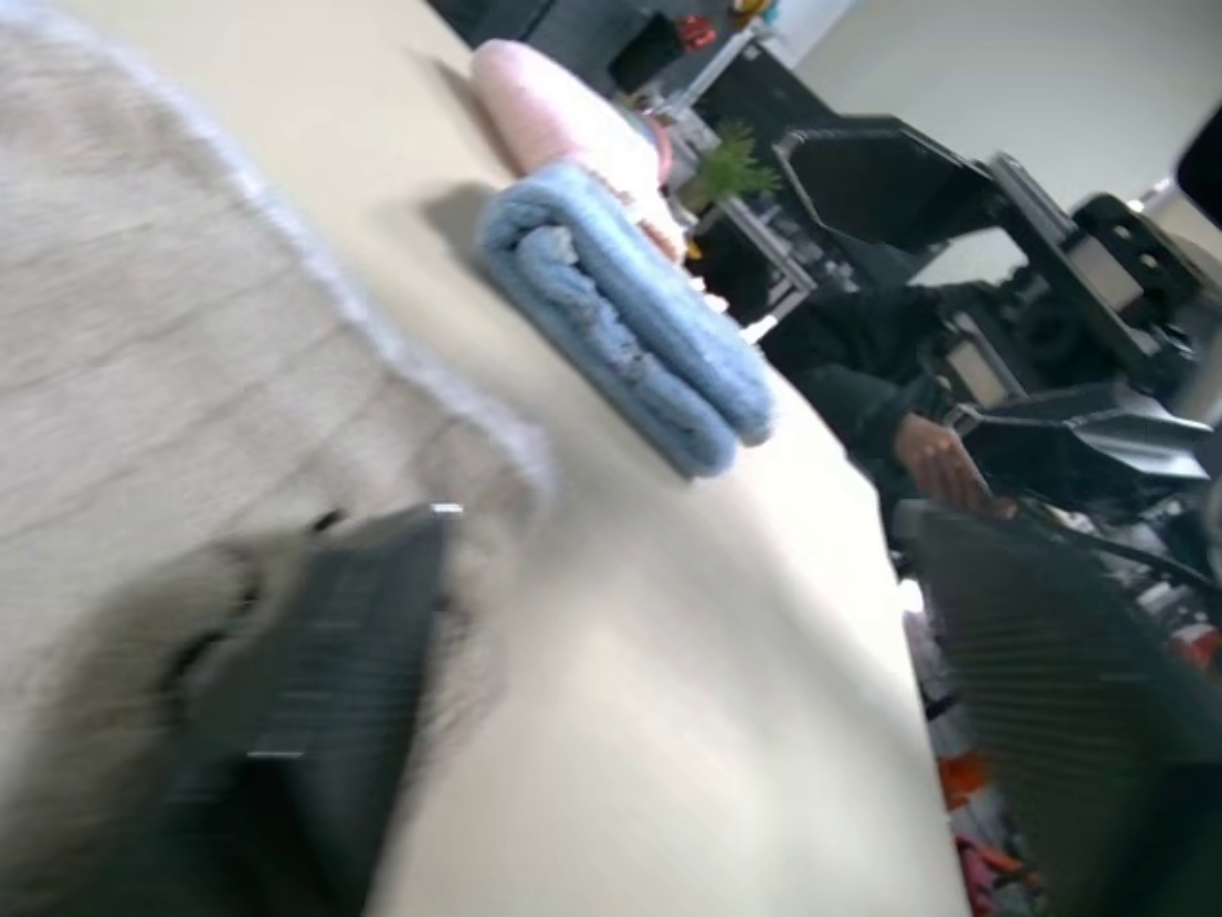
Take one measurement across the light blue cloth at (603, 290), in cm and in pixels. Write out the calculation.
Actual size: about 15.5 cm
Edges: (505, 192), (757, 445)
Size in pixels = sqrt((757 - 505)^2 + (445 - 192)^2) = 357 px
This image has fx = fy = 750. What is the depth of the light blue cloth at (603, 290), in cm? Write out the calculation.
Distance from the camera = focal length * actual size / size in pixels = 750 * 15.5 / 357 = 32.6 cm
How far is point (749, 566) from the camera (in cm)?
30.9
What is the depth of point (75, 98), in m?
0.18
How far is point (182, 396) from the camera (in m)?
0.14
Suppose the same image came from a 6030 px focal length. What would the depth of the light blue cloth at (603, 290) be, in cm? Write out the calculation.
Distance from the camera = focal length * actual size / size in pixels = 6030 * 15.5 / 357 = 261.8 cm
